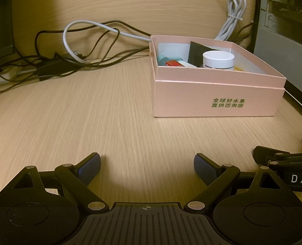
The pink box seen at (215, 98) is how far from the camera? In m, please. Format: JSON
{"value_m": 0.201}
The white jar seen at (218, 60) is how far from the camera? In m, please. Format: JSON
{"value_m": 0.234}
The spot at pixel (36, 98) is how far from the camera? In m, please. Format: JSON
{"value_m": 0.258}
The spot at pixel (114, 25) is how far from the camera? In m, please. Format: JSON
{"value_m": 0.355}
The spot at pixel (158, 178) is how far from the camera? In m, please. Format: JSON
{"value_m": 0.150}
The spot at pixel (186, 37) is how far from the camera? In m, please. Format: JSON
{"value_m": 0.331}
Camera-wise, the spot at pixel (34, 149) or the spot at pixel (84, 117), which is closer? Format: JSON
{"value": "spot at pixel (34, 149)"}
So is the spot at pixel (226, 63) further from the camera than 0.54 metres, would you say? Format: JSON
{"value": false}
